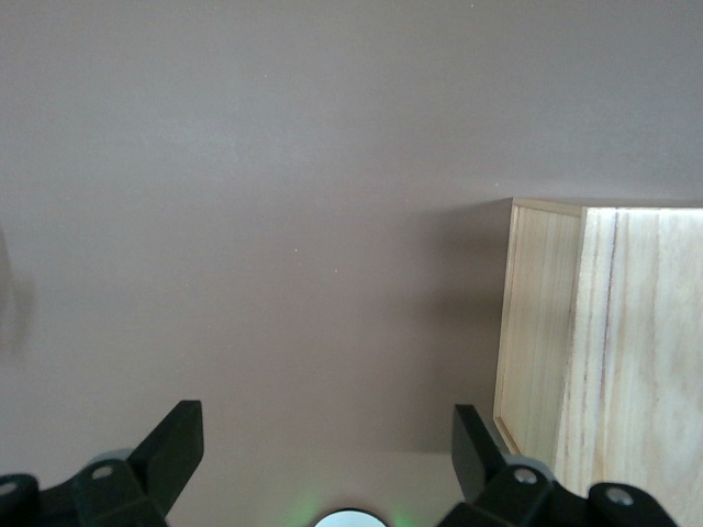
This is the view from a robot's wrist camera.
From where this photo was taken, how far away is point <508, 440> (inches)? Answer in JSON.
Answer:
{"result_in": 23.5}
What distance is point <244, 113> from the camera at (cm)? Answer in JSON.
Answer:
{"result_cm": 59.0}
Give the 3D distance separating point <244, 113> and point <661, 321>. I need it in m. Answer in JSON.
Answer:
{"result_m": 0.555}
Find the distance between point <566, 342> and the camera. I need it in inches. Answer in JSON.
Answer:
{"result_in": 16.9}
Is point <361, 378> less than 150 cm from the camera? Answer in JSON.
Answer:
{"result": true}
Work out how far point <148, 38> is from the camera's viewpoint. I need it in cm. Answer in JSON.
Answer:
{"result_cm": 57.4}
